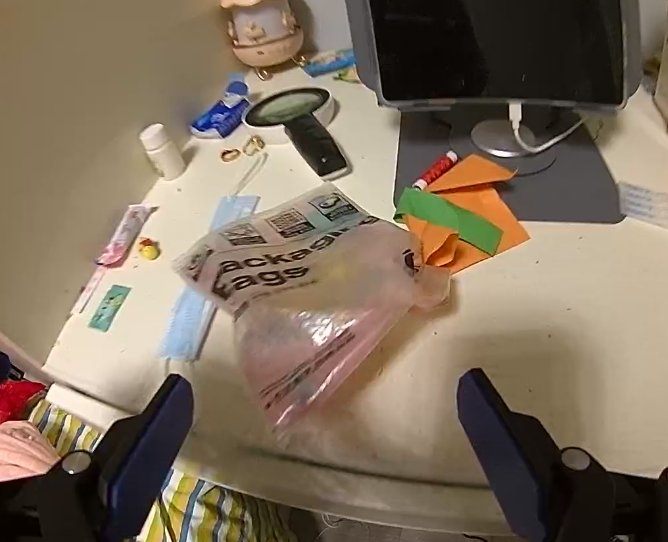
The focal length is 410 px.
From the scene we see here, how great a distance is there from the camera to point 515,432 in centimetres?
8.2

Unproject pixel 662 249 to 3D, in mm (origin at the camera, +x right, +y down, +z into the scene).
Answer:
(260, -18, 240)

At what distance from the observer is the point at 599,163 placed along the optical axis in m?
0.309

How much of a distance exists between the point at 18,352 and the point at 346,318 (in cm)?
29.2

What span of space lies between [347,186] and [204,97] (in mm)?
290

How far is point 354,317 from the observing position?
19.5cm

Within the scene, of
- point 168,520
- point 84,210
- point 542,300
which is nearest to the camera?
point 542,300

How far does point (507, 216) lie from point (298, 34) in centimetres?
43.4

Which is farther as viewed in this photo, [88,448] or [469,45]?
[88,448]

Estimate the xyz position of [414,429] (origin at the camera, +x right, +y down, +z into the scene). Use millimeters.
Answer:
(45, 88, 209)

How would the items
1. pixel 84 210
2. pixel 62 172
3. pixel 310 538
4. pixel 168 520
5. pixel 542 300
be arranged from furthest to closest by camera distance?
pixel 310 538 > pixel 168 520 > pixel 84 210 > pixel 62 172 > pixel 542 300

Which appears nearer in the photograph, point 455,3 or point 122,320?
point 455,3

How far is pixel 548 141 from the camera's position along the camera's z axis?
1.091 feet

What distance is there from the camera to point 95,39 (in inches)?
12.04

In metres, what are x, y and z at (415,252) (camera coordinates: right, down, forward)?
(0.043, -0.010, 0.211)

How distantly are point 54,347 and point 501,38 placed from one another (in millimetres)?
460

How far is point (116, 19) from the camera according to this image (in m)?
0.325

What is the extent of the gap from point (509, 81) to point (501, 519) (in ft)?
0.989

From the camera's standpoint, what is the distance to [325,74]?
1.724 feet

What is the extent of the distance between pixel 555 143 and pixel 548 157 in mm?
29

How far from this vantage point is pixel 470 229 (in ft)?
0.915

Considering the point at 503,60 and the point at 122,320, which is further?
the point at 122,320

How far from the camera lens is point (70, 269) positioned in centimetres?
32.2
